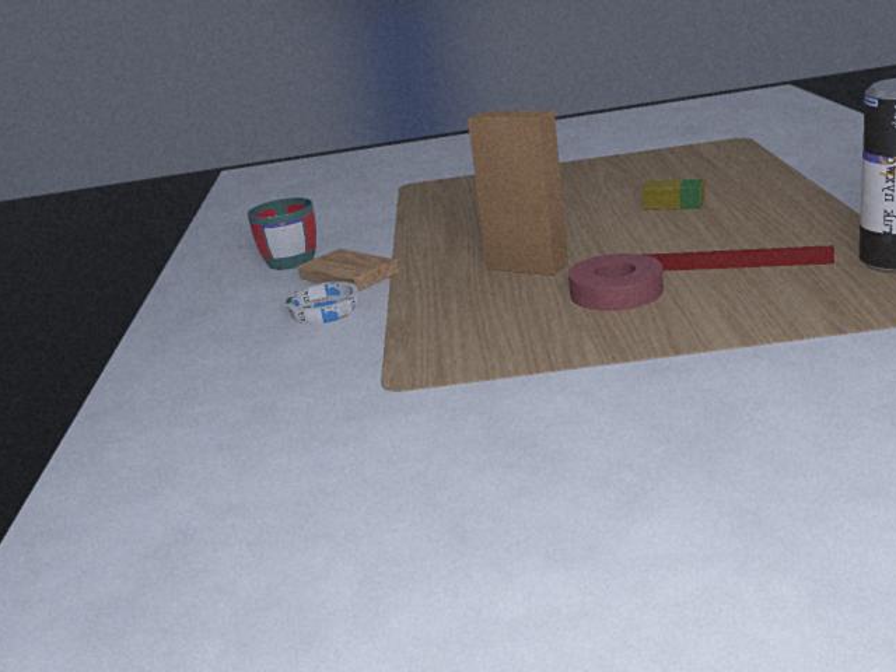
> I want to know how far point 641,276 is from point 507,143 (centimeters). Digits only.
16
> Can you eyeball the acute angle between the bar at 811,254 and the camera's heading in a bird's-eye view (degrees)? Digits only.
73
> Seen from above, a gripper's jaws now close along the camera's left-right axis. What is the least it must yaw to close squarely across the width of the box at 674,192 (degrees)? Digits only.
67
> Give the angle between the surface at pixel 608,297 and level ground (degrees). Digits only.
90
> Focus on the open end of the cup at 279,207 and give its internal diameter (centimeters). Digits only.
6
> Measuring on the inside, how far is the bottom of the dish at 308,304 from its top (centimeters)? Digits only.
1
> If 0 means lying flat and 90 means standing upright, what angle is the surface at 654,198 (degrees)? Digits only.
90
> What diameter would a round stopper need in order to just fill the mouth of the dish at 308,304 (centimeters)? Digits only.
5
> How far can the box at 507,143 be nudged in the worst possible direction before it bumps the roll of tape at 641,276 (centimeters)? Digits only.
3
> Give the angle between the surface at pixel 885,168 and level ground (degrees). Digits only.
90
